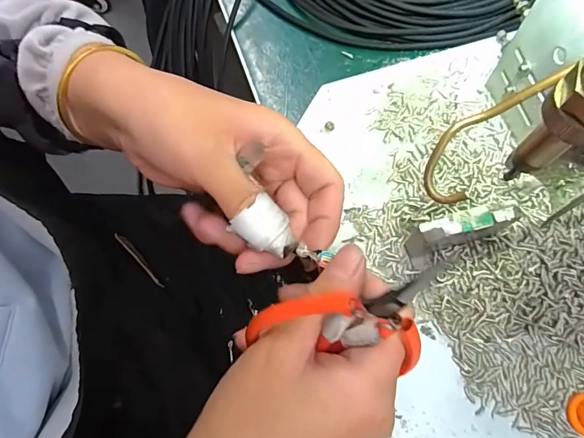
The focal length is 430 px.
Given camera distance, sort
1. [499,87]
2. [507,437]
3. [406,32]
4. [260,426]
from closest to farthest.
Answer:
[260,426], [507,437], [499,87], [406,32]

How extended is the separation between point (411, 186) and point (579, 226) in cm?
9.5

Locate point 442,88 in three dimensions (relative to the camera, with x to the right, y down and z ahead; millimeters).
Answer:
(97, -84, 270)

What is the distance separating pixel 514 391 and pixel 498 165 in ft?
0.416

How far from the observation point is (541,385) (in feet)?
0.707

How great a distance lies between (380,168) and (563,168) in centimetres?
10.7

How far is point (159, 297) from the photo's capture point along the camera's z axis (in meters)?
0.369

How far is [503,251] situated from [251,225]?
0.139m

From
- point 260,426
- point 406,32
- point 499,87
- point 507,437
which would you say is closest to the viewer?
point 260,426

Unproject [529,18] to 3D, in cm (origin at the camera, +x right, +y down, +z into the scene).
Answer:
(12.0, -10.2, 21.1)

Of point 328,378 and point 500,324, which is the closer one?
point 328,378

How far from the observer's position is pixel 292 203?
210mm

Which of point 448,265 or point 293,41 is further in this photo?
point 293,41

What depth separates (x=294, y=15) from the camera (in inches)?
12.10

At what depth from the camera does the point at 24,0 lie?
0.821 feet

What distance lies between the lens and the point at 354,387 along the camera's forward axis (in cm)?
15.5

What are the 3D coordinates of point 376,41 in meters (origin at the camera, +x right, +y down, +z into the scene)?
(0.059, -0.124, 0.296)

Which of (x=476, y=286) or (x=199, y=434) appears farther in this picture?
(x=476, y=286)

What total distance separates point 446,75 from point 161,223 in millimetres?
272

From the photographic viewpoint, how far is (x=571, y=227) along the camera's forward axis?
233mm

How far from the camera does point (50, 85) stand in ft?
0.747

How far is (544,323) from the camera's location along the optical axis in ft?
0.729

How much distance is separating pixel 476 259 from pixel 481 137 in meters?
0.078
